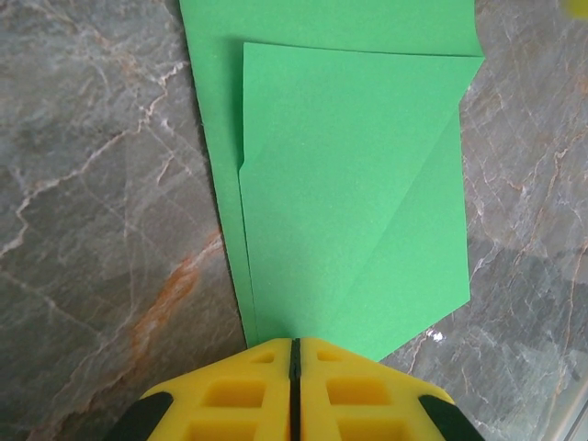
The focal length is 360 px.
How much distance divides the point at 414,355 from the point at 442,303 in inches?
0.83

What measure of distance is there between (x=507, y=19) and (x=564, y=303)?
15.1cm

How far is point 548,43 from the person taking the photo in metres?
0.16

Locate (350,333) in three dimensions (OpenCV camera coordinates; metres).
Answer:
(0.018, 0.033, 0.106)

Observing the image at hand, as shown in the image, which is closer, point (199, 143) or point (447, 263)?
point (199, 143)

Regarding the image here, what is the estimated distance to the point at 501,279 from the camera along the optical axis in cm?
15.4

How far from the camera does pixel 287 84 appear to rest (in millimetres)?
85

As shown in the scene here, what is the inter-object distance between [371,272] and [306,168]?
39mm

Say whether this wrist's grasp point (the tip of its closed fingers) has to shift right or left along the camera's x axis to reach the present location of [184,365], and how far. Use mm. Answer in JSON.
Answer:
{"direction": "left", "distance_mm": 25}

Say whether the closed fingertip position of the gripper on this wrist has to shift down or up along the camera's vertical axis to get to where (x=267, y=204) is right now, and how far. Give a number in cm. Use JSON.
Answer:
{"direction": "up", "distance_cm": 3.9}

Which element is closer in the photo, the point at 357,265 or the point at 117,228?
the point at 117,228

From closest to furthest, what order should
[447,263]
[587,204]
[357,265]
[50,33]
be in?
[50,33] → [357,265] → [447,263] → [587,204]

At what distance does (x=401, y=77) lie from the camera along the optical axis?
4.23 inches

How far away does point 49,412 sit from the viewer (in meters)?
0.07

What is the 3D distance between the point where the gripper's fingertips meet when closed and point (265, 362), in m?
0.02

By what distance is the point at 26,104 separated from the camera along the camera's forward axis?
0.197 feet

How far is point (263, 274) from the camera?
87mm

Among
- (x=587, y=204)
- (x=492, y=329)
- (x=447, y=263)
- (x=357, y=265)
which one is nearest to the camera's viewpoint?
(x=357, y=265)

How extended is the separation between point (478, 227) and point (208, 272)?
11.0cm

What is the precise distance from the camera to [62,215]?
6.5 centimetres

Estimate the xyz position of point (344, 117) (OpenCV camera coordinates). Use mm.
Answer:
(15, -28, 96)

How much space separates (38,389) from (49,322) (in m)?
0.01

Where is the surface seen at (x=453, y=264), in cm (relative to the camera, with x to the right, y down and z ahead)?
(6.0, 1.6, 13.2)

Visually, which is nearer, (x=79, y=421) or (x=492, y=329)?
(x=79, y=421)

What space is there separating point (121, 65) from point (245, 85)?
2.5 centimetres

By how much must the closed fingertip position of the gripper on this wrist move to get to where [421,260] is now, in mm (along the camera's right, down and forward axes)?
(43, -22, 27)

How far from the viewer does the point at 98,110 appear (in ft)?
0.22
